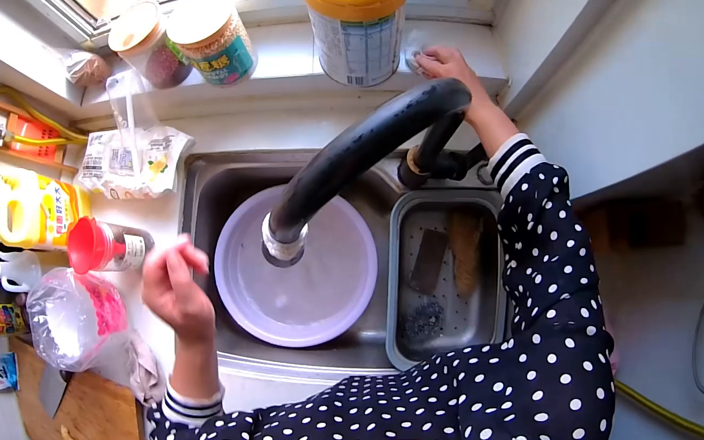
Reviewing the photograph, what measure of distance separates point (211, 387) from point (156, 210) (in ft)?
1.25

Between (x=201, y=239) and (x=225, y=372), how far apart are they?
0.27 m

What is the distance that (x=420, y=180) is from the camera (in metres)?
0.57

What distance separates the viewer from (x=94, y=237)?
0.37 m

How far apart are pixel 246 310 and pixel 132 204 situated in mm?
327

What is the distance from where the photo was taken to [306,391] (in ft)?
1.67

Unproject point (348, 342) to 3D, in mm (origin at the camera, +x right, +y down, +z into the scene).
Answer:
(-2, 278, 716)

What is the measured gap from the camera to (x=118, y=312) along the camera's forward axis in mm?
457

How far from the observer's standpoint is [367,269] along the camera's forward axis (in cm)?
66.2

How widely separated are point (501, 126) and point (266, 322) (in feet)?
1.88

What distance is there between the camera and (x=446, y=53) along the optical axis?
42.6 centimetres

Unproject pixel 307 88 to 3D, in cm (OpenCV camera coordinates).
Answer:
(-7.2, -22.7, 53.5)

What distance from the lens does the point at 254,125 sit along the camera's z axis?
596 millimetres

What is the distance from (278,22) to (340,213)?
0.40 metres

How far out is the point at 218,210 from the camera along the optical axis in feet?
2.05

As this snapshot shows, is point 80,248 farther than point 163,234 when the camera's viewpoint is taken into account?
No

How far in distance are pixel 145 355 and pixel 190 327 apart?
0.34m

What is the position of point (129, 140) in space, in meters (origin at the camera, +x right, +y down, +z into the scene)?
(-0.381, -0.136, 0.465)

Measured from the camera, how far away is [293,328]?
2.199 feet
